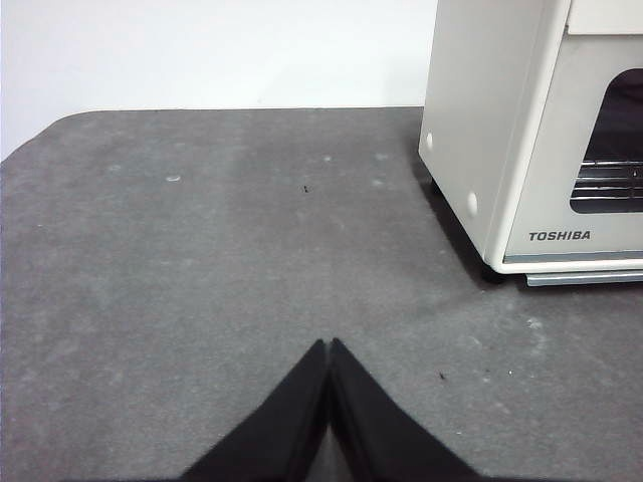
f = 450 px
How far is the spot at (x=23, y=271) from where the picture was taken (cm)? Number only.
35.4

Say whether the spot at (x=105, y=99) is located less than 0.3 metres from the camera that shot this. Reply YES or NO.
NO

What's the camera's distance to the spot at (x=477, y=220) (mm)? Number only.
325

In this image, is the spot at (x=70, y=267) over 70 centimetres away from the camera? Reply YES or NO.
NO

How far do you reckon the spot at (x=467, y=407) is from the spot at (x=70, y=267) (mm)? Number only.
307

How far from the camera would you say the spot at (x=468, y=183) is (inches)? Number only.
13.4

